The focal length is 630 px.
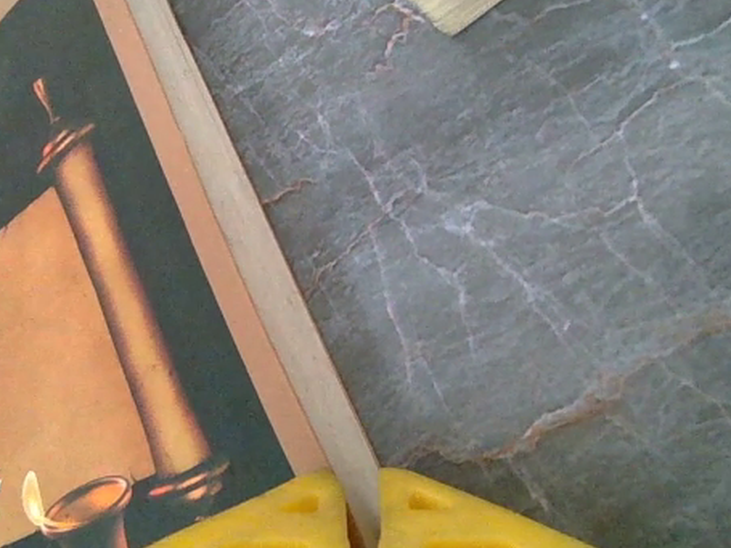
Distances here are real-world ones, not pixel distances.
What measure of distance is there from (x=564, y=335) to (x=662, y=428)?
1.7 cm

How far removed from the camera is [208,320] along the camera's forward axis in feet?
0.330

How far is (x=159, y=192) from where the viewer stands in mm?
106

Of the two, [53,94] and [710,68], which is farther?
[53,94]

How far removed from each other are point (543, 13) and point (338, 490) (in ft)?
0.236

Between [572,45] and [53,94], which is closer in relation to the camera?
[572,45]

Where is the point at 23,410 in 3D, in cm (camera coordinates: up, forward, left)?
(-2.6, 11.8, 6.5)

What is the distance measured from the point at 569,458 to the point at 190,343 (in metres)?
0.060

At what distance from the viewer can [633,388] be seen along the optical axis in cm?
8.3

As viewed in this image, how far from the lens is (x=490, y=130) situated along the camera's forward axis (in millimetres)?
93

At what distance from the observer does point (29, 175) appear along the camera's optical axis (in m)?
0.120

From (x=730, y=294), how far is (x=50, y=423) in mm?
113

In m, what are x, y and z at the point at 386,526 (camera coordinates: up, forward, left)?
(-0.030, 0.074, -0.002)

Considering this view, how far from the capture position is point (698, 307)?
79 millimetres

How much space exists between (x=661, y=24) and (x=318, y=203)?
0.058 meters

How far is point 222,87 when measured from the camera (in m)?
0.120

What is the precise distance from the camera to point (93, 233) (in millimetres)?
112

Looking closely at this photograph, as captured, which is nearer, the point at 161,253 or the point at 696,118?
the point at 696,118

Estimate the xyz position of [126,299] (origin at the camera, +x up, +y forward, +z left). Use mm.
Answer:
(-4, 108, 41)

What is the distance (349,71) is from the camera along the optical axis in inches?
4.13

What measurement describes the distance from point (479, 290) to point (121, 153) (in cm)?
6.6
